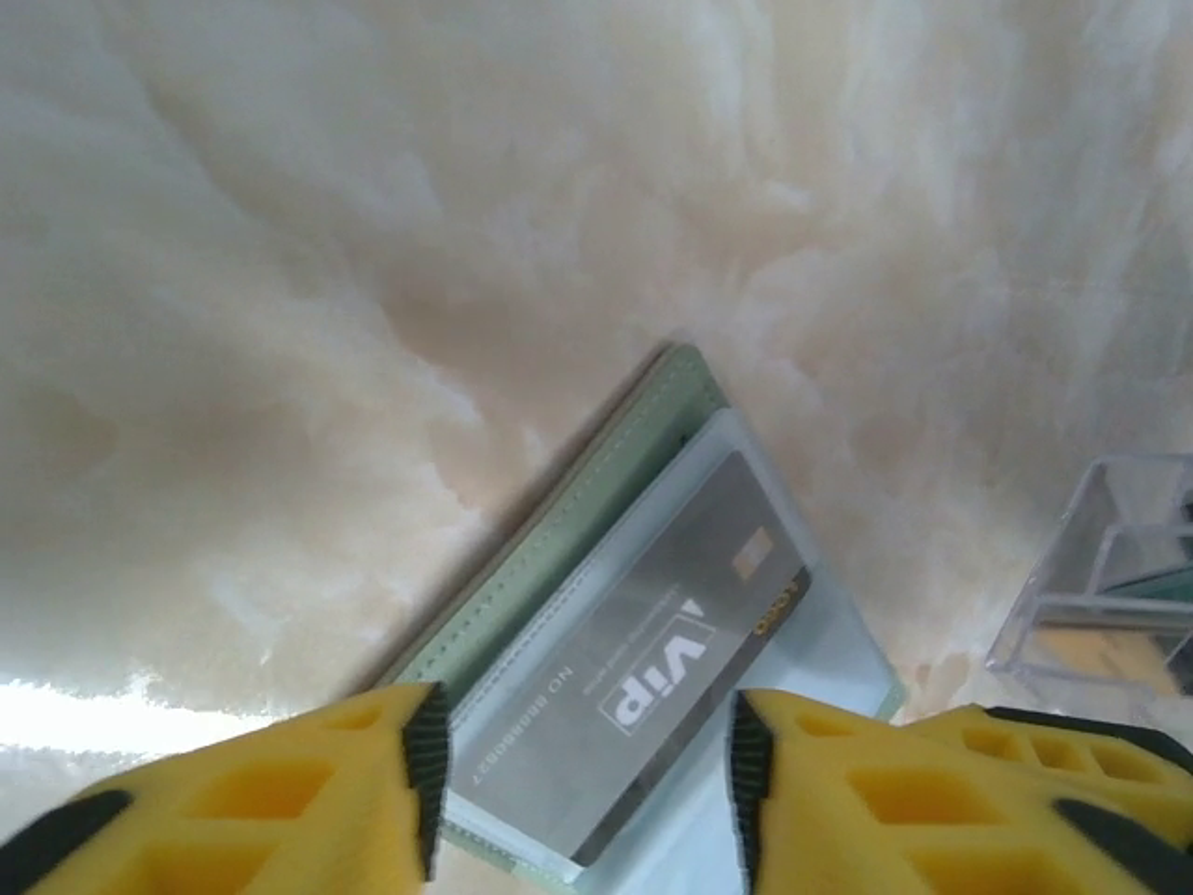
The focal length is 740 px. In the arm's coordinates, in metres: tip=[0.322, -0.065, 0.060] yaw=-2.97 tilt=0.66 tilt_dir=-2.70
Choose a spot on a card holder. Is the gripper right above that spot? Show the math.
Card holder: at (541, 578)
Where the gripper would land: (431, 584)
Gap right in the image ≈ 0.022 m
Gap up in the image ≈ -0.005 m
Image right, in the arm's axes = (cos(yaw), sin(yaw)) = (cos(-2.97), sin(-2.97)) = (-0.985, -0.171)
Image up, in the arm's axes = (-sin(yaw), cos(yaw)) = (0.171, -0.985)
Move = gap right × image right + gap up × image up = 0.022 × (-0.985, -0.171) + (-0.005) × (0.171, -0.985) = (-0.023, 0.001) m
Goal = tip + move = (0.322, -0.065) + (-0.023, 0.001) = (0.299, -0.064) m
Distance to move = √((-0.023)² + 0.001²) = 0.023 m
Lined up (within 0.02 m)? 0.023 ≥ 0.02, so no
